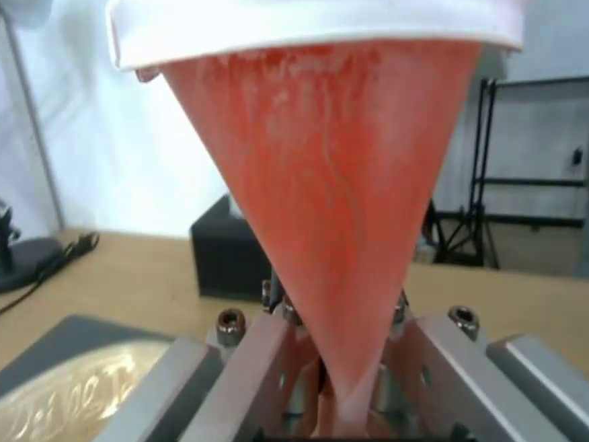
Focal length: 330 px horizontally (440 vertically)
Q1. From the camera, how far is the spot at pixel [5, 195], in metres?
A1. 0.80 metres

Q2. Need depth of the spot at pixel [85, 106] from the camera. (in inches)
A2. 28 inches

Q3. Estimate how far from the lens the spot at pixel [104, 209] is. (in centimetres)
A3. 77 centimetres

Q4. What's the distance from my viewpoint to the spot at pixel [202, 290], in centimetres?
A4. 54 centimetres

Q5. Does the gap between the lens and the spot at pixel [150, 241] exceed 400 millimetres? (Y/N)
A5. Y

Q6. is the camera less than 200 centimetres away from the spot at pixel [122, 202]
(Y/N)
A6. Y

